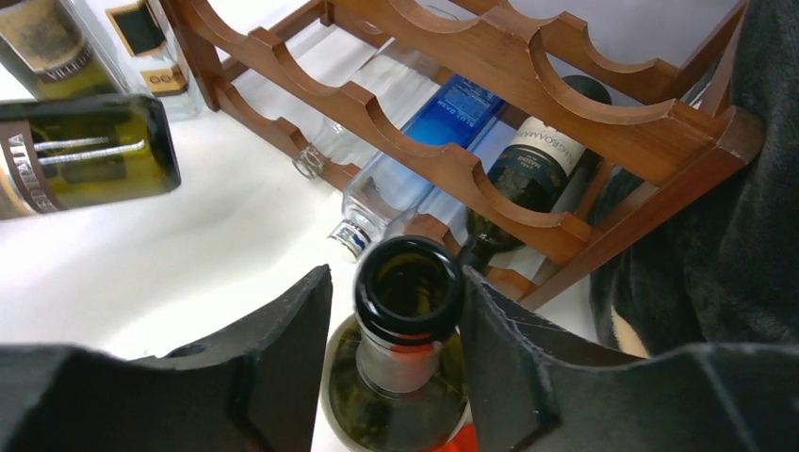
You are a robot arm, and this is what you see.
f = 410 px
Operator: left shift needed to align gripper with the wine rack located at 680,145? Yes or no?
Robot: no
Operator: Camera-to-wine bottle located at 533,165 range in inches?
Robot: about 15.2 inches
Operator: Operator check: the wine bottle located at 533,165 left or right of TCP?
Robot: right
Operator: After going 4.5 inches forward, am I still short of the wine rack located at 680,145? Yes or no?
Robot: no
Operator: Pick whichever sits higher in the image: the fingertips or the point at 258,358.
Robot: the fingertips
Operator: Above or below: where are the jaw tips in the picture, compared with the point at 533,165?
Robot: below
